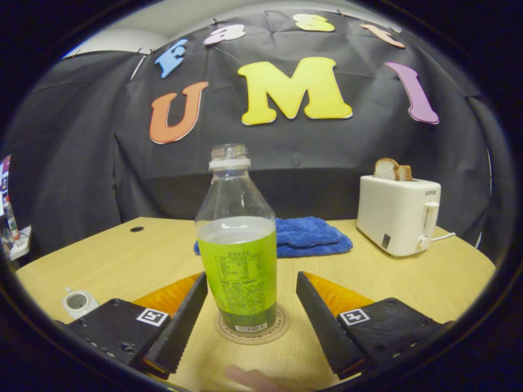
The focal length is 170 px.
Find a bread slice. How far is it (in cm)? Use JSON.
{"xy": [385, 165], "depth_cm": 31.3}
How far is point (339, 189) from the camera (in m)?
0.47
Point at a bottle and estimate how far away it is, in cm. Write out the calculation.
Location: (236, 218)
Opposite edges: (198, 241), (275, 236)
Span in pixels = sqrt((275 - 198)^2 + (241 - 236)^2) = 77 px
True span: about 5.5 cm
Distance = focal length * true span / span in pixels = 170 * 5.5 / 77 = 12.1 cm
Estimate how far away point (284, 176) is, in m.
0.51
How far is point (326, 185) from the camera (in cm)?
48.4
